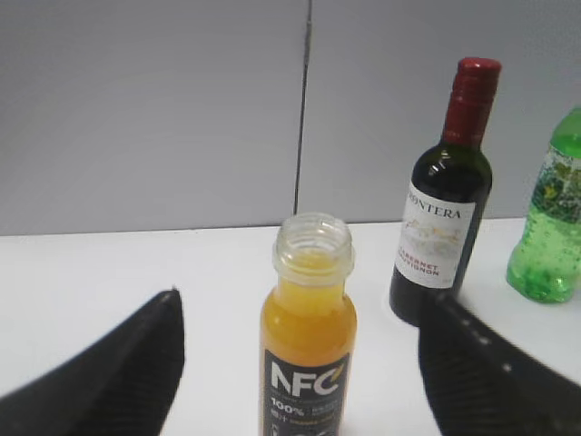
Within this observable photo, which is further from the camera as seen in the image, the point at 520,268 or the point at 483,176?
the point at 520,268

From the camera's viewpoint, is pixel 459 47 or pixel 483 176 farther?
pixel 459 47

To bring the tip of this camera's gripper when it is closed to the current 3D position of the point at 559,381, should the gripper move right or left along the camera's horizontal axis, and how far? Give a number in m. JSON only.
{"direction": "right", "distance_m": 0.043}

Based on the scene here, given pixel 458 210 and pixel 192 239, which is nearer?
pixel 458 210

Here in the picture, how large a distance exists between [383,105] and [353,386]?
0.955 ft

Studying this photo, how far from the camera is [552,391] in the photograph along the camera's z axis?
0.240 feet

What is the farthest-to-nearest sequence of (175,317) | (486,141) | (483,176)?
(486,141) → (483,176) → (175,317)

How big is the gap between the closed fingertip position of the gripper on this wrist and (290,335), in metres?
0.100

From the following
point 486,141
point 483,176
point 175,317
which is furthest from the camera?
point 486,141

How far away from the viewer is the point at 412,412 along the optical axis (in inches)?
13.02

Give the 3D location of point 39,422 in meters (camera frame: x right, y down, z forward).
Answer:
(-0.035, 0.030, 0.063)

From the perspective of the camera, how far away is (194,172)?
1.652 feet

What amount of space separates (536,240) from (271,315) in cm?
30.5

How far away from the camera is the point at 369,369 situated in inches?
14.36

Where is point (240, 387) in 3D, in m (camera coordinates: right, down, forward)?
(-0.041, 0.141, 0.348)

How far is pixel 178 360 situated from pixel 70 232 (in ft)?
1.555

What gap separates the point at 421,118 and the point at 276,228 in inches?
8.34

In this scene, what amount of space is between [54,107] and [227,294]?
254 millimetres

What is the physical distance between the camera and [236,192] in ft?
1.719

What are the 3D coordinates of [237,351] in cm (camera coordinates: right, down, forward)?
(-4.7, 12.4, 37.9)

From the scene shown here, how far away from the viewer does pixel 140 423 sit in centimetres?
9.2

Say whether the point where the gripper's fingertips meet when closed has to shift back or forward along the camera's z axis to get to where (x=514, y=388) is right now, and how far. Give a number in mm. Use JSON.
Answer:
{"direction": "back", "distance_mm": 46}

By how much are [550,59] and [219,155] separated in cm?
37.1

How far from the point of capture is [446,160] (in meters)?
0.328

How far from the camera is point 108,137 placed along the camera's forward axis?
1.544 ft

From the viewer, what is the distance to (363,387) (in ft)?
1.147

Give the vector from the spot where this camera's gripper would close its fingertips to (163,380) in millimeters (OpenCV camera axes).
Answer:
(-32, 8, -16)
